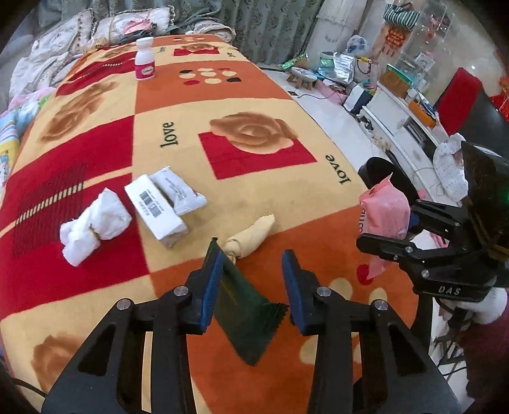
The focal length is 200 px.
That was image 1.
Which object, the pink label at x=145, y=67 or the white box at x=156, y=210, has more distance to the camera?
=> the pink label
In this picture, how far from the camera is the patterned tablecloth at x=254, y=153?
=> 26.3 cm
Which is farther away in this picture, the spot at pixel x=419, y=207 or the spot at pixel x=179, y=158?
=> the spot at pixel x=179, y=158
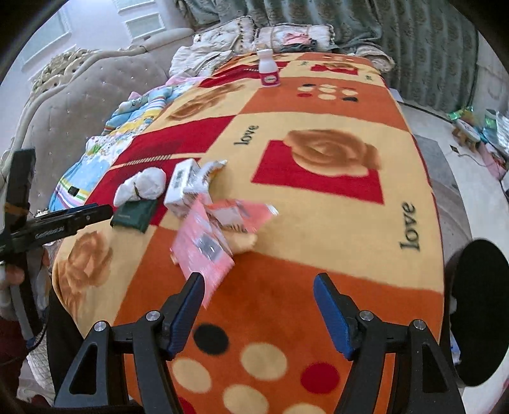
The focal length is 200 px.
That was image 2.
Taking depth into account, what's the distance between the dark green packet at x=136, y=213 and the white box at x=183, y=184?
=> 9.0 cm
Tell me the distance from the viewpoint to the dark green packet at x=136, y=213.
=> 23.5 cm
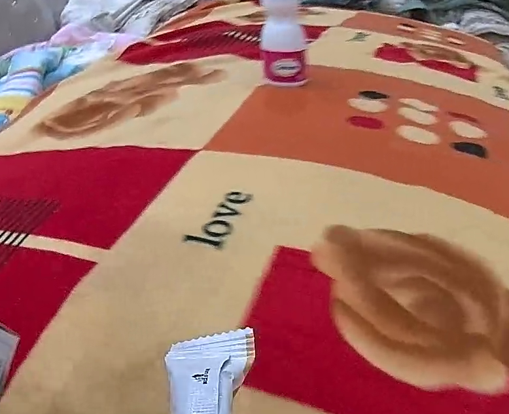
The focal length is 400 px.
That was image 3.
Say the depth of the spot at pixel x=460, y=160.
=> 31.4 cm
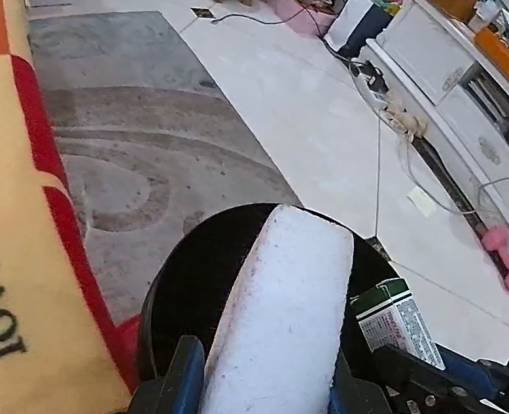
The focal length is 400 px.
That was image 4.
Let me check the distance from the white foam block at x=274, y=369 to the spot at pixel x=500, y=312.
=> 135.4 cm
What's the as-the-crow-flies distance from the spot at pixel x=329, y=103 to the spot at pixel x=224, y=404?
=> 141.0 cm
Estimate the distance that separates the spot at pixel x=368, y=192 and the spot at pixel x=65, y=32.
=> 105.8 cm
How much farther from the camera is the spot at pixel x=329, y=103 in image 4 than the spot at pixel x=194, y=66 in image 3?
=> 89.1 cm
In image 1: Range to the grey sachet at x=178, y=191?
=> 17.2 cm
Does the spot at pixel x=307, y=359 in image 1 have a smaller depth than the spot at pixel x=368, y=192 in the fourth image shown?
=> yes
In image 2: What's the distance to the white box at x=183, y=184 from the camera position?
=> 21.3 cm
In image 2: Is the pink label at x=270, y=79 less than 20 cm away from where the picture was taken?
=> no
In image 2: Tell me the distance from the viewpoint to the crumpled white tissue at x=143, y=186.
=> 23.5 cm
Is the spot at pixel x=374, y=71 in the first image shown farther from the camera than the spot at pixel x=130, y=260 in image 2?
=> yes
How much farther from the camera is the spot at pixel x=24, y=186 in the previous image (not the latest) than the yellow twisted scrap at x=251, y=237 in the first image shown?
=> 13.9 cm
